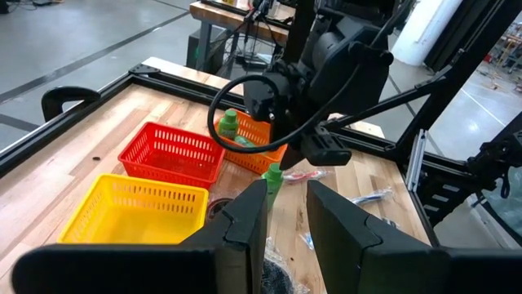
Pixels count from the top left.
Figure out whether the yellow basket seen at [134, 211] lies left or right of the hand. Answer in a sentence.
Aligning the TCP with the yellow basket seen at [134, 211] requires a shift to the left.
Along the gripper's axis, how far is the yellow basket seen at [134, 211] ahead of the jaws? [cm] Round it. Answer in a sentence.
The remaining forward travel before the fingers are even with the yellow basket seen at [134, 211] is 24 cm.
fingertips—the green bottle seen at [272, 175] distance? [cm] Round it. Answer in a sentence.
The straight-line distance between the gripper tips and the green bottle seen at [272, 175] is 30 cm.
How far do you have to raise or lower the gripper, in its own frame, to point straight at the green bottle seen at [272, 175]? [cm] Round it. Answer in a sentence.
The gripper's vertical error to the green bottle seen at [272, 175], expressed in its own frame, is 12 cm down.
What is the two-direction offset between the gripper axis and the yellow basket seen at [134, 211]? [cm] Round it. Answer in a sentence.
To line the gripper up with the yellow basket seen at [134, 211] in its own frame, it should move 20 cm to the left and 16 cm down.
